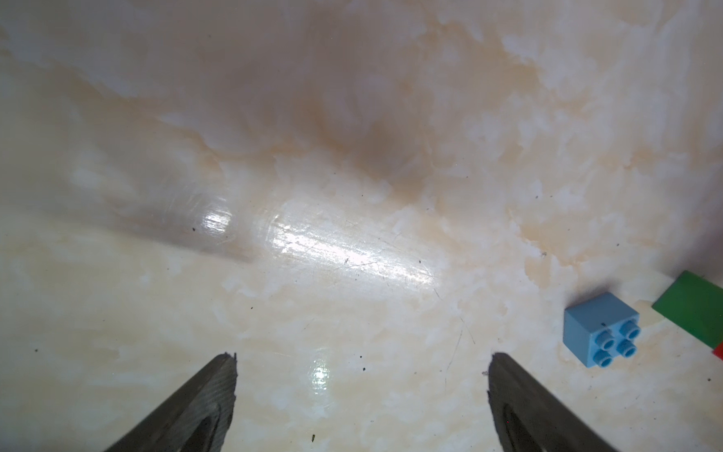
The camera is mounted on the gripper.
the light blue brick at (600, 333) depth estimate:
17cm.
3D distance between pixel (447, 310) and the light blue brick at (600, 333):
9cm.
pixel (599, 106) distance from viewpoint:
12cm.
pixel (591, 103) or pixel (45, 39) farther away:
Pixel (591, 103).
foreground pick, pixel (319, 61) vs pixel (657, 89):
Pixel (319, 61).
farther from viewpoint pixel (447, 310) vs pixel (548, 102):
Pixel (447, 310).
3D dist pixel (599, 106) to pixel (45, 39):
21cm.
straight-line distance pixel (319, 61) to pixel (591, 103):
12cm.
